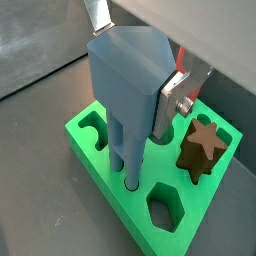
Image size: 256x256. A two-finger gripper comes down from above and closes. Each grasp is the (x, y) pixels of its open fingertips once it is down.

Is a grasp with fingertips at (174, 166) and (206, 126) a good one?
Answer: Yes

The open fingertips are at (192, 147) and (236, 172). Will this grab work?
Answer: No

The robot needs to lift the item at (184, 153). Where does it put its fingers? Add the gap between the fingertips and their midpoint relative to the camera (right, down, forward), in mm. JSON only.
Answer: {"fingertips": [[177, 133], [222, 173]], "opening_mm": 75, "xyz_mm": [111, 27, 236]}

